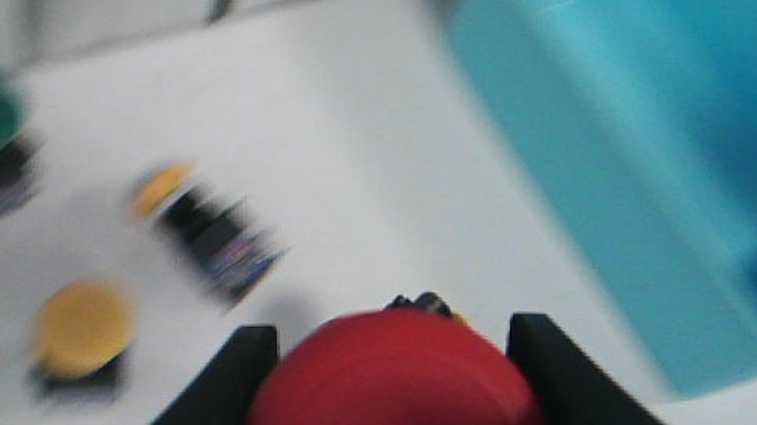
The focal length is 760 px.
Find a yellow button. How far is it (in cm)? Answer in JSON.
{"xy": [85, 324], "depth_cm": 31.8}
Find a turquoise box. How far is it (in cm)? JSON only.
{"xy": [717, 152], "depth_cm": 59.0}
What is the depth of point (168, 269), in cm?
41.8
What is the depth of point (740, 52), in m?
0.608
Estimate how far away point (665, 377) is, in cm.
47.5
